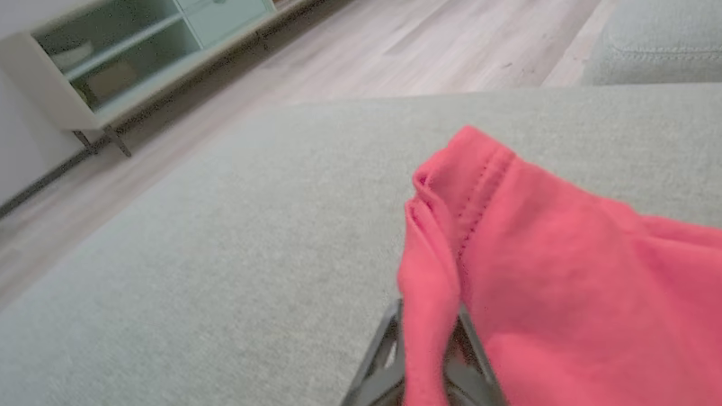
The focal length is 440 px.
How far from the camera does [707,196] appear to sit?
17.2 centimetres

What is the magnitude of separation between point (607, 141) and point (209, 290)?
0.784ft

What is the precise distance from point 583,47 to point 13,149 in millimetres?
2026

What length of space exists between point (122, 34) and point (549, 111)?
2.148 metres

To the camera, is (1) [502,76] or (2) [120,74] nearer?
(1) [502,76]

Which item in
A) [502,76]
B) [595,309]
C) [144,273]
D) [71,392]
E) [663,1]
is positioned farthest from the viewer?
[502,76]

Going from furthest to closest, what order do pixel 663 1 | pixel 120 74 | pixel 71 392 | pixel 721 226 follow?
pixel 120 74, pixel 663 1, pixel 71 392, pixel 721 226

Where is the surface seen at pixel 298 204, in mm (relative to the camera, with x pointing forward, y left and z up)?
(302, 40, -2)

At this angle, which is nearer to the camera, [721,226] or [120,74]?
[721,226]

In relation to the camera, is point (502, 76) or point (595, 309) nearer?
point (595, 309)

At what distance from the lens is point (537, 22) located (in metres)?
1.507

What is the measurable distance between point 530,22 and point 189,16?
1347 millimetres

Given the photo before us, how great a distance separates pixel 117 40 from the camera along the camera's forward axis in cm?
203.5

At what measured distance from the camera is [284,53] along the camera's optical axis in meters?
2.318

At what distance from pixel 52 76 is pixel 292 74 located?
32.92 inches

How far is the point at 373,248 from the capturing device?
0.759 feet

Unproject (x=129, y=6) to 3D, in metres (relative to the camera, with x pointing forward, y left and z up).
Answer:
(2.064, 0.935, 0.786)

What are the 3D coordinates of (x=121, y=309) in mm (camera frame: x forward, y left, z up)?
(289, 149, -67)

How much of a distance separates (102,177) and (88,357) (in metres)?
1.776

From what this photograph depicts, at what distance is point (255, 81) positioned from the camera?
2117mm

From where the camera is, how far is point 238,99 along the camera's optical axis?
198.8 cm

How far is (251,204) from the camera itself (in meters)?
0.332

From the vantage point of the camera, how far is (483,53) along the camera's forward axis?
1.458m
